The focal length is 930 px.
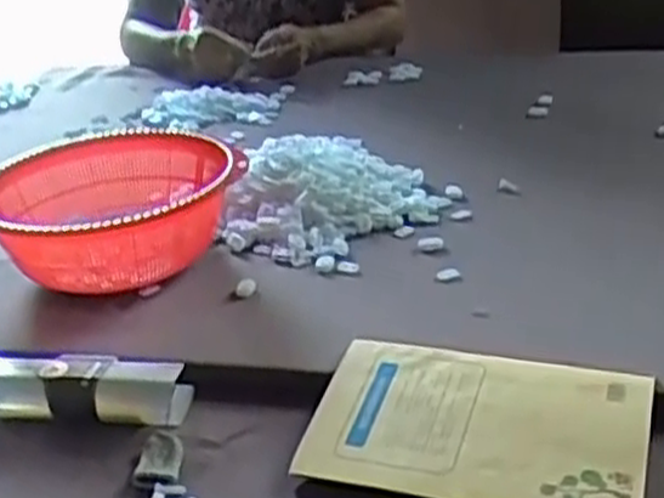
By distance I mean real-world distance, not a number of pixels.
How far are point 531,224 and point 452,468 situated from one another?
383mm

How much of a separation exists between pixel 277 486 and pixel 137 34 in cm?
130.8

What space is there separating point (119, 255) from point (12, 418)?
0.18 meters

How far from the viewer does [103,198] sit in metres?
0.98

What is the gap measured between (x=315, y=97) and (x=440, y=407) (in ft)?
2.91

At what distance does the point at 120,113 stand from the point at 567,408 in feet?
3.17

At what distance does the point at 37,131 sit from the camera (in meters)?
1.34

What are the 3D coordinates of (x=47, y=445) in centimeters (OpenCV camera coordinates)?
(-20.1, 13.9, 65.4)

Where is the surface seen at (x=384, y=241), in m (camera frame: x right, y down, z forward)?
(0.049, -0.007, 0.874)

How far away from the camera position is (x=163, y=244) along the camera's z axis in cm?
77.5

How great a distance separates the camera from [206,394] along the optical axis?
69.0 centimetres

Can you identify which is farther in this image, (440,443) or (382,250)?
(382,250)

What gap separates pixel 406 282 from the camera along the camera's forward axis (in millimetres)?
841

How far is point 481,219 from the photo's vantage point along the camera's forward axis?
3.017 feet

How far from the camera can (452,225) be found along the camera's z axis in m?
0.90

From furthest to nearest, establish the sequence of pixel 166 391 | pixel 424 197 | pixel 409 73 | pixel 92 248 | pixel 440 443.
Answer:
1. pixel 409 73
2. pixel 424 197
3. pixel 92 248
4. pixel 166 391
5. pixel 440 443

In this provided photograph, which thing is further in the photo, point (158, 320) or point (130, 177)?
point (130, 177)

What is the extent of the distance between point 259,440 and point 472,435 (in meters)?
0.15

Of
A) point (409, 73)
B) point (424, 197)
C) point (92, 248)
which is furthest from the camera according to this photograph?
point (409, 73)

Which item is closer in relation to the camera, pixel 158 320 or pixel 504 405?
pixel 504 405

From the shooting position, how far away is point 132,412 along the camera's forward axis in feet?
2.17

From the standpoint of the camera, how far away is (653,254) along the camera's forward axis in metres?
0.81

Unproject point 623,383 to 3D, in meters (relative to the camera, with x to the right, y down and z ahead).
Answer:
(0.191, 0.088, 0.618)
